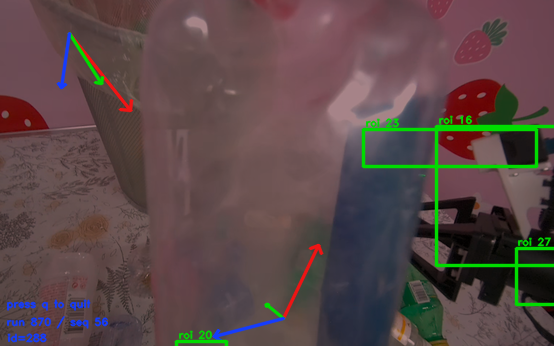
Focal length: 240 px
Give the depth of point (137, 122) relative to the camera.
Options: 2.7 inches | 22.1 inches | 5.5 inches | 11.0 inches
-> 11.0 inches
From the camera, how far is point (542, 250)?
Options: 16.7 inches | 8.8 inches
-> 8.8 inches
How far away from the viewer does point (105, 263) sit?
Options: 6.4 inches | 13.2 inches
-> 13.2 inches
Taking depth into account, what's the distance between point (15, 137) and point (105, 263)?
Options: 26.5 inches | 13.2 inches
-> 13.2 inches
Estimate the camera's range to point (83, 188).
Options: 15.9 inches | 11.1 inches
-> 15.9 inches
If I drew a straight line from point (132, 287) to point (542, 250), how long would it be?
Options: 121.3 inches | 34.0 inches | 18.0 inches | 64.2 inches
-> 18.0 inches
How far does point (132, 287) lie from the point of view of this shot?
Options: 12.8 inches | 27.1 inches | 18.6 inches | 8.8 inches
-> 12.8 inches
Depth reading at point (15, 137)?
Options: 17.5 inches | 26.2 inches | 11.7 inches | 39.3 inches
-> 17.5 inches
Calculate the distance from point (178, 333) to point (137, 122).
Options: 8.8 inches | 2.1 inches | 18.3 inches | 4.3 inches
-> 8.8 inches
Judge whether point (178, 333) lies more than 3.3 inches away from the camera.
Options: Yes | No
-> Yes
